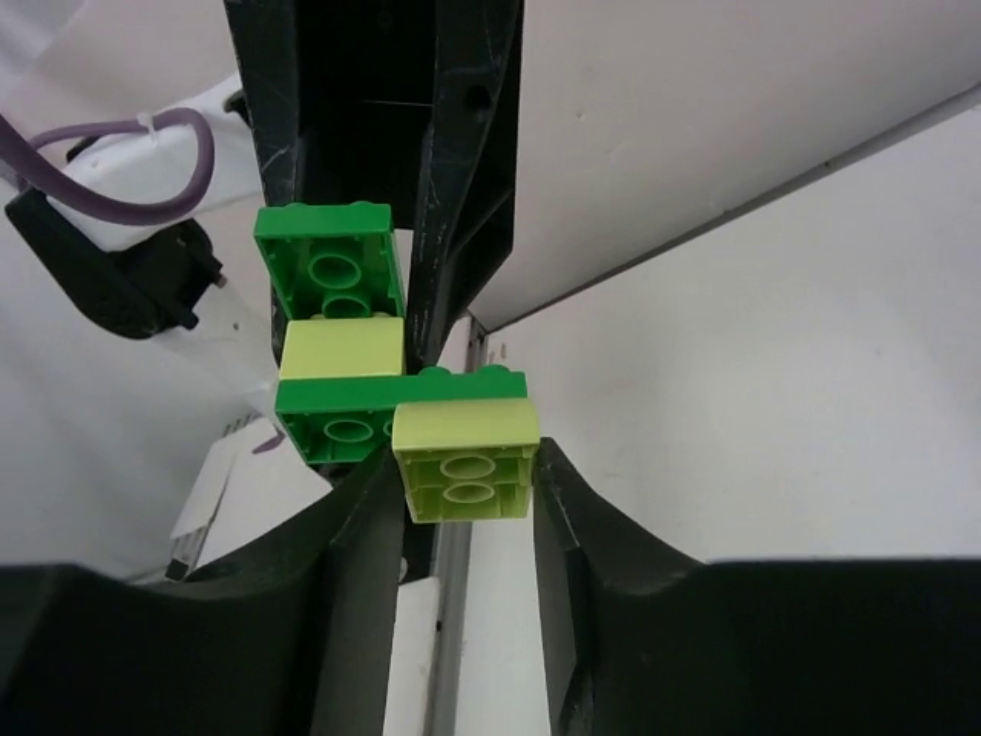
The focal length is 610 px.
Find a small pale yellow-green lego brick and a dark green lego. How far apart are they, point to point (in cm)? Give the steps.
Small pale yellow-green lego brick: at (465, 453), depth ≈ 13.8 cm
Dark green lego: at (331, 259), depth ≈ 16.0 cm
Difference across the image ≈ 6.0 cm
Depth difference = 16.0 - 13.8 = 2.2 cm
Total distance = sqrt(difference across the image^2 + depth difference^2) = sqrt(6.0^2 + 2.2^2) = 6.4 cm
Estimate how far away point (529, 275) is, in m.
0.85
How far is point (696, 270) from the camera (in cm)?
66.0
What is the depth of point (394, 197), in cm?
22.3
